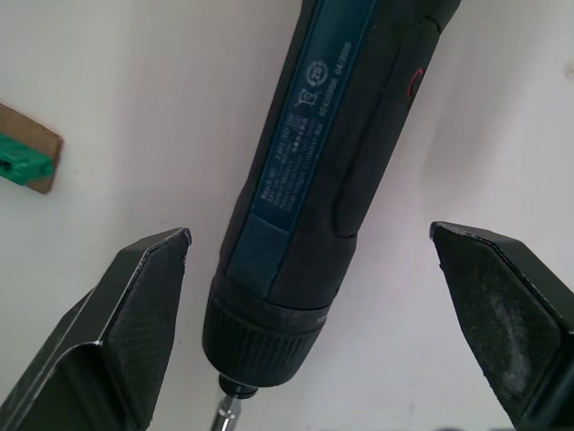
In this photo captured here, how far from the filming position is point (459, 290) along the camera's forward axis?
0.090 m

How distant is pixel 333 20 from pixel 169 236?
2.62 inches

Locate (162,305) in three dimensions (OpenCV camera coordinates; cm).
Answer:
(-2.9, 2.1, 8.3)

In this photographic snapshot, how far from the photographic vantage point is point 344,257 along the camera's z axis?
0.105m

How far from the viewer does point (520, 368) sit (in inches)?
2.68

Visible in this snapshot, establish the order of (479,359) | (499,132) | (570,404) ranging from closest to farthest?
1. (570,404)
2. (479,359)
3. (499,132)

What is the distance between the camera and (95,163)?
5.32 inches

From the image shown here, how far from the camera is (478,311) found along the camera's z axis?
81mm

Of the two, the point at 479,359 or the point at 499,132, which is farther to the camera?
the point at 499,132

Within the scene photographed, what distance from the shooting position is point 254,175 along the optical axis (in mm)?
98

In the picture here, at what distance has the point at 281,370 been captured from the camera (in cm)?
11.1

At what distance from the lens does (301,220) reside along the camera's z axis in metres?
0.091

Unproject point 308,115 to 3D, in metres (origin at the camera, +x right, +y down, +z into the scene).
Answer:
(0.005, -0.025, 0.087)

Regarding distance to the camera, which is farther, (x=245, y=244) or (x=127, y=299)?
(x=245, y=244)

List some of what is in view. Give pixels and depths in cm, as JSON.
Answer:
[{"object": "red-ringed button", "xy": [415, 83], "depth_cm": 9.3}]

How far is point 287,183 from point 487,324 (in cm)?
5.6

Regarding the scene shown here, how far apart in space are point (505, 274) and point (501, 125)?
6.6cm

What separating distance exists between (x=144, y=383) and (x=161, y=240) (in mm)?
32
